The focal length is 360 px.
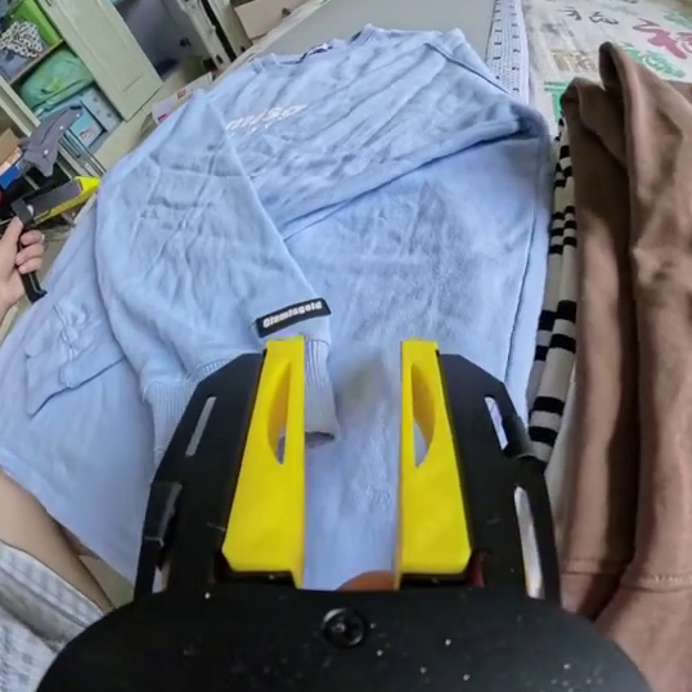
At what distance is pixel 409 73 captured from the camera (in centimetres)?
35.9

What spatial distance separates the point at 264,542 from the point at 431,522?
0.106ft

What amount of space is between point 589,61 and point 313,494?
593mm

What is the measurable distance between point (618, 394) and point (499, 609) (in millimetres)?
152

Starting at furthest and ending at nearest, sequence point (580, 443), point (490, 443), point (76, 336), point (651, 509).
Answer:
point (76, 336) → point (580, 443) → point (651, 509) → point (490, 443)

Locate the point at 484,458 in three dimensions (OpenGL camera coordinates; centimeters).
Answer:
(3.1, -2.5, -7.6)

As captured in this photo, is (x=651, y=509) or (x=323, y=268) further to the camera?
(x=323, y=268)

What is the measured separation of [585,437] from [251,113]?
51.9 cm

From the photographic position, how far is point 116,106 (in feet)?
5.52

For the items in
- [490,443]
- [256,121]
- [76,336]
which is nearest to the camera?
[490,443]

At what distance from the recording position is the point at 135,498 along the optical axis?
219 millimetres

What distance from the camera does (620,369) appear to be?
0.15 metres

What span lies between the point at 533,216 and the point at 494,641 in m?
0.26

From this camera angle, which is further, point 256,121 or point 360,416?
point 256,121

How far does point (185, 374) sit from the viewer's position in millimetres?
238

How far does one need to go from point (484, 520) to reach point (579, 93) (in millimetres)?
305

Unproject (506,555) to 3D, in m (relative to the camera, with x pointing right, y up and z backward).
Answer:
(0.030, -0.039, -0.057)

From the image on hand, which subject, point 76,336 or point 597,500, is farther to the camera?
point 76,336

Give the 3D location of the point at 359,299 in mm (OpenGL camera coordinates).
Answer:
(9, 31, -235)

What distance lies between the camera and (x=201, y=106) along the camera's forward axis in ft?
1.57

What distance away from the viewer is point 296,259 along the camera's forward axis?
268 millimetres

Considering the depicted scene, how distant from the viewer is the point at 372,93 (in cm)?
35.8

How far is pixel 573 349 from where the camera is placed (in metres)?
0.18
